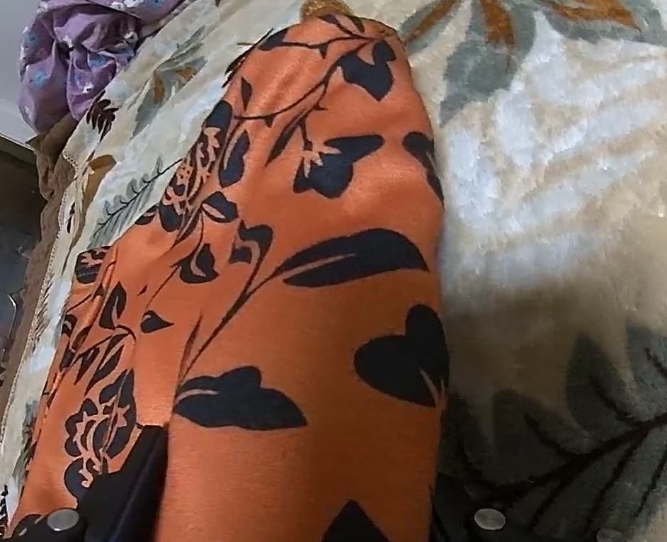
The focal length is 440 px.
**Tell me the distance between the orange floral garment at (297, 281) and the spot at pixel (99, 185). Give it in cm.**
42

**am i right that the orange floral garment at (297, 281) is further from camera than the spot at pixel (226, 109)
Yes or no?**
No

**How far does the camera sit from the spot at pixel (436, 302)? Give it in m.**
0.10

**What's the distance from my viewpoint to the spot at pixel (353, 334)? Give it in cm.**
9

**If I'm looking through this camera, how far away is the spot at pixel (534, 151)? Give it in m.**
0.13

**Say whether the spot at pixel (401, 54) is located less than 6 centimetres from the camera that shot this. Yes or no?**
No

